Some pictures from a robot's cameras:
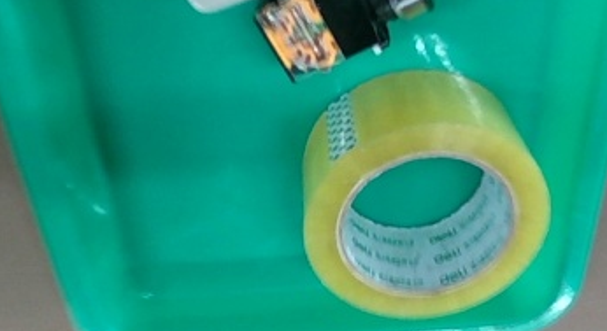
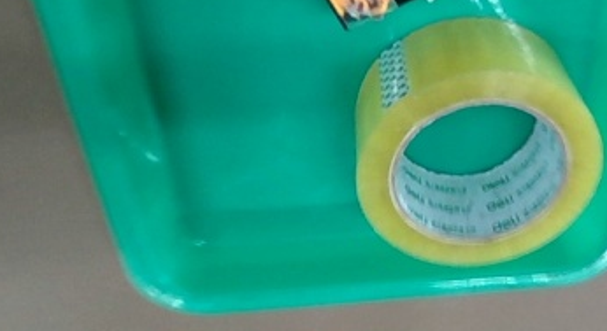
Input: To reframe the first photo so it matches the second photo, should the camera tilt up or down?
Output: down
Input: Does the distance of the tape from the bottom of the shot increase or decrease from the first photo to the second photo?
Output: increase
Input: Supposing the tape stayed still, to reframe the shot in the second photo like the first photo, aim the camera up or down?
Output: up
